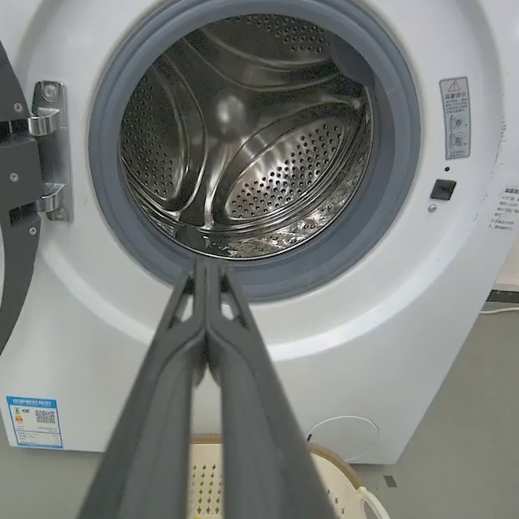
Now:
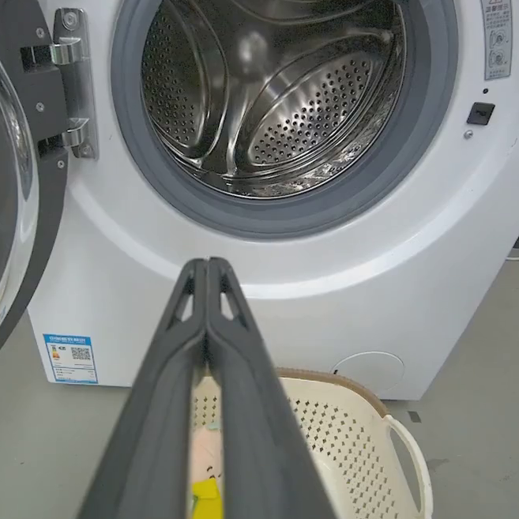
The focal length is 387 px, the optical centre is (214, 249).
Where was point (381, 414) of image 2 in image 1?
[355, 485]
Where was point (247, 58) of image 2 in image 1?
[225, 119]
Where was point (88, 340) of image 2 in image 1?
[53, 402]
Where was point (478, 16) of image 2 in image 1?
[438, 102]
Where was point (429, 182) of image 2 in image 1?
[397, 251]
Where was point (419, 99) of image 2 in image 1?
[385, 175]
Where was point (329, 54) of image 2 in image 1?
[303, 118]
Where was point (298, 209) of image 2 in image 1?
[272, 273]
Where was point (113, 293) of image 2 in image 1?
[82, 355]
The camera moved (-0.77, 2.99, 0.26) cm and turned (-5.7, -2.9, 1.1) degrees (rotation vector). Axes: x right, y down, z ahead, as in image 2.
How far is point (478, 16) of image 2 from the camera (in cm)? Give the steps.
In image 1: (438, 102)
Lens distortion: too large to triangulate
Estimated depth ≈ 33.9 cm
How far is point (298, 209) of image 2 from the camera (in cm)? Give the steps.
In image 1: (272, 273)
Lens distortion: small
Without the rotation = (272, 273) rotated by (5.7, 2.9, -1.1) degrees = (292, 233)
Disparity in y = 233 − 209 = 24 px
Pixels from centre = 233 − 249 = -16 px
Depth = (focal length × move down − pixels from centre × move ahead) ÷ disparity = (387 × 2.99 − (-16) × 0.26) ÷ 24 = (1157.13 − (-4.16)) ÷ 24 = 1161.29 ÷ 24 = 48.4 cm
